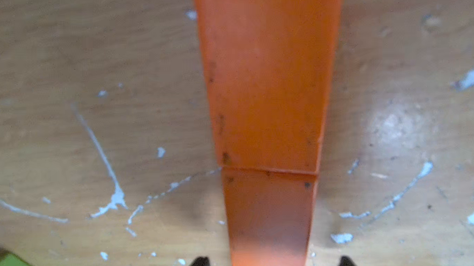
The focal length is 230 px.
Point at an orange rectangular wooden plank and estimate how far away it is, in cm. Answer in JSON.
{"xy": [268, 198], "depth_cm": 7.7}
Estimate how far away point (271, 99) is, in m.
0.059
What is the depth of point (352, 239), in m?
0.099
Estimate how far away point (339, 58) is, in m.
0.061
